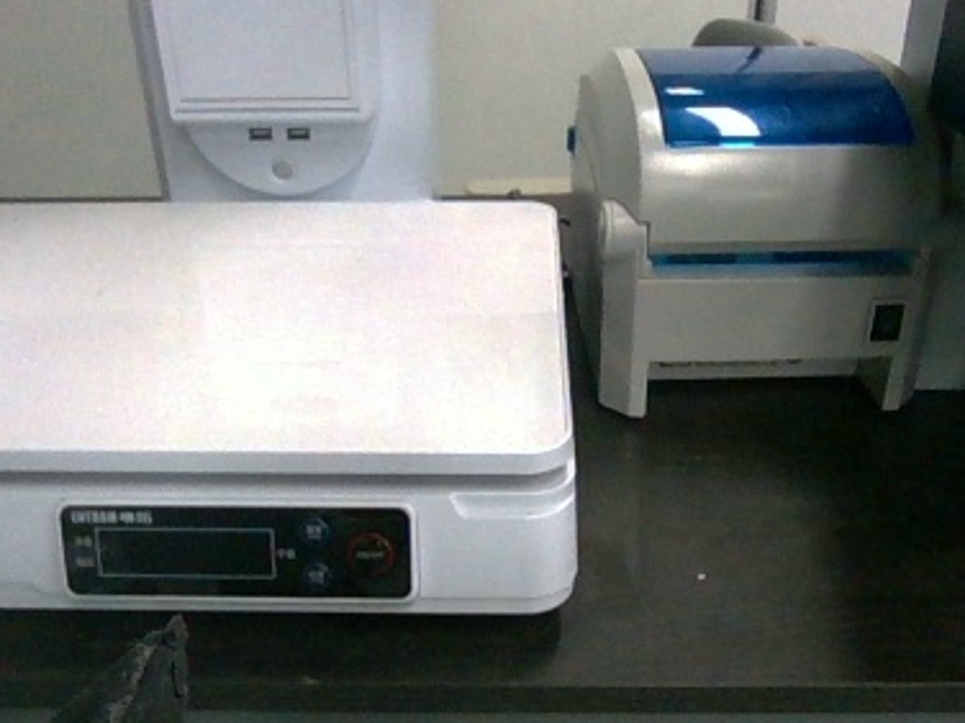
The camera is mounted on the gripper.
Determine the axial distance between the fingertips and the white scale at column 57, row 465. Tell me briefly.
Looks like 9.5 inches.
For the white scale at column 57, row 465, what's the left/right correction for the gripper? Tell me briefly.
From here, 6.8 inches to the left.
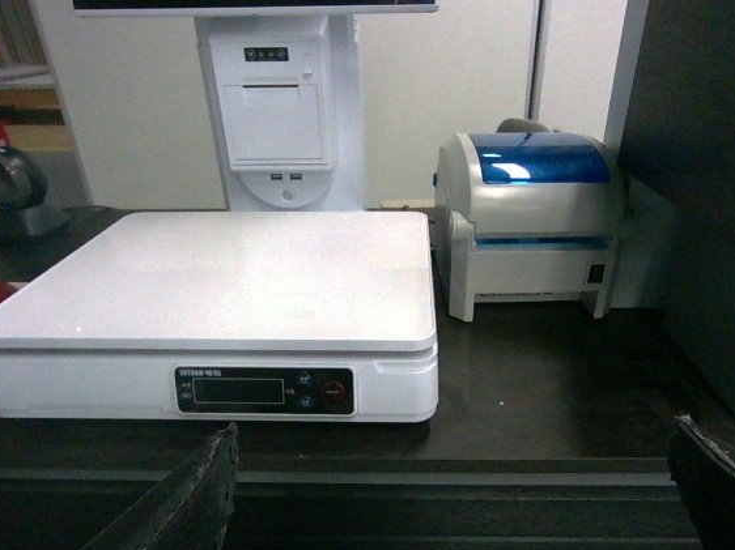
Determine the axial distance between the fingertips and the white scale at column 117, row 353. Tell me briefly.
Looks like 9.6 inches.
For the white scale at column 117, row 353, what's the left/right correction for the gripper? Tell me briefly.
From here, 8.6 inches to the left.
